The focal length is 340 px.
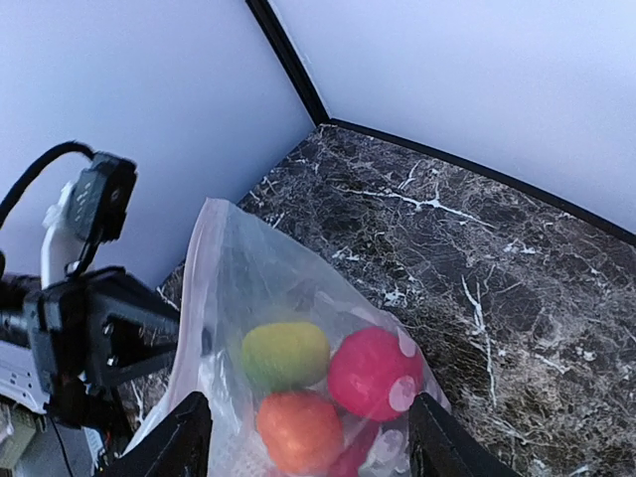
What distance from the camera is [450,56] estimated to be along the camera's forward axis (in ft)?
1.283

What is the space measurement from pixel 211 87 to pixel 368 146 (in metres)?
0.327

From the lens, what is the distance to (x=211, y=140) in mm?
653

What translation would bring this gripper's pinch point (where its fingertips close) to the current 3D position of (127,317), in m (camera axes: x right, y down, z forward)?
(-0.104, -0.007, 0.079)

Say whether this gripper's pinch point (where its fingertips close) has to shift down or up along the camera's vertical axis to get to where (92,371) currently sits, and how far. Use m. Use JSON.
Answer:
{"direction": "down", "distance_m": 0.030}

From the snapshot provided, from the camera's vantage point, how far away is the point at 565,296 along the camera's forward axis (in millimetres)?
328

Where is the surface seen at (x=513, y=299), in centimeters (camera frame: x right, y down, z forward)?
(24.9, 7.3, 35.9)

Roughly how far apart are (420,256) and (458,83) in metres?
0.255

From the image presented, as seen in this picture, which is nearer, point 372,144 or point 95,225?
point 95,225

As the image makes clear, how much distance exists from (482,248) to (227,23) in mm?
601

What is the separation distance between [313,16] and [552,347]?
24.59 inches

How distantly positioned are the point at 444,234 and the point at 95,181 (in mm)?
425

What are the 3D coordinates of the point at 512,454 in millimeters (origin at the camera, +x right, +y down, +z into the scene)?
(213, 225, 263)

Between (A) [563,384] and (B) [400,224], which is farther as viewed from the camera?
(B) [400,224]

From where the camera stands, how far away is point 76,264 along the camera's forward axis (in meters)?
0.180

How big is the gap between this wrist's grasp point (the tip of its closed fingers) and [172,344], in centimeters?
13.0

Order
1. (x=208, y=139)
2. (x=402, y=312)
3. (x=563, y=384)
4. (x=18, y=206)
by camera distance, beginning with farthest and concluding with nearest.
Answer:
1. (x=208, y=139)
2. (x=18, y=206)
3. (x=402, y=312)
4. (x=563, y=384)

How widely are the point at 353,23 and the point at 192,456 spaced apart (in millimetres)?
577

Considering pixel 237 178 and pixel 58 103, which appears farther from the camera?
pixel 237 178

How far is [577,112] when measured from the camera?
0.298 meters

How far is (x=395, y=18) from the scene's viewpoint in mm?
406

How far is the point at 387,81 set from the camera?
1.737 feet

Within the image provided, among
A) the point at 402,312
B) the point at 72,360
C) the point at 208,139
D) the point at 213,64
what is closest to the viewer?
the point at 72,360

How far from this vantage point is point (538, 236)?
15.18 inches

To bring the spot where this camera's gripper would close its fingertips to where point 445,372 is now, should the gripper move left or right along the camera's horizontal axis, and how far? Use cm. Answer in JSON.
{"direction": "right", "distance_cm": 15.7}

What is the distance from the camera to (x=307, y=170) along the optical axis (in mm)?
662

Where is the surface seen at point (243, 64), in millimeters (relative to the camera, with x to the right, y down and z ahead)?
(-132, -356, 622)
